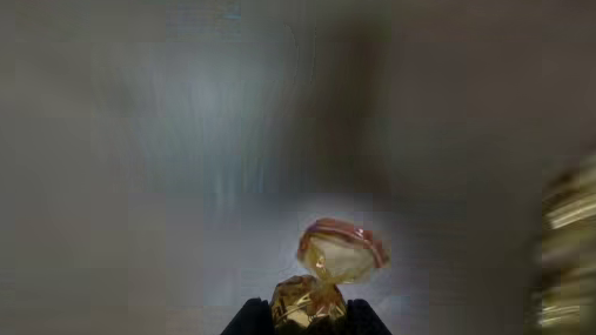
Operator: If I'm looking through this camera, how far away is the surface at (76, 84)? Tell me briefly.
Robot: Seen from the camera, the surface at (76, 84) lies at a depth of 15.6 centimeters.
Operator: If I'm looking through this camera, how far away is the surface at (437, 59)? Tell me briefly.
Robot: Seen from the camera, the surface at (437, 59) lies at a depth of 14.7 centimeters.
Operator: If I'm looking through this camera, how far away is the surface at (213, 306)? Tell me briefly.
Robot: Seen from the camera, the surface at (213, 306) lies at a depth of 17.2 centimeters.
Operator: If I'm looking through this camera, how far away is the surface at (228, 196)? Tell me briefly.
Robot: Seen from the camera, the surface at (228, 196) lies at a depth of 16.2 centimeters.
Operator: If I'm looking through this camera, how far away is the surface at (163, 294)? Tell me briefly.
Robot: Seen from the camera, the surface at (163, 294) lies at a depth of 17.2 centimeters.
